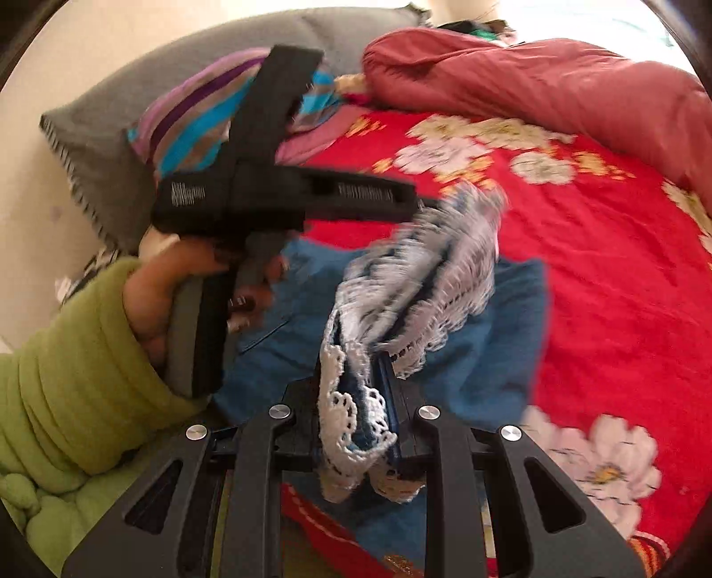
- larger camera distance the surface at <289, 411> or the surface at <456, 108>: The surface at <456, 108>
- more distant of the surface at <554, 424> / the surface at <373, 111>: The surface at <373, 111>
- distance camera to the surface at <403, 476>: 71mm
- the surface at <249, 269> depth estimate: 136mm
- Euclidean the surface at <373, 111>–the surface at <403, 476>: 860mm
- the surface at <174, 354> depth (from camera): 123mm
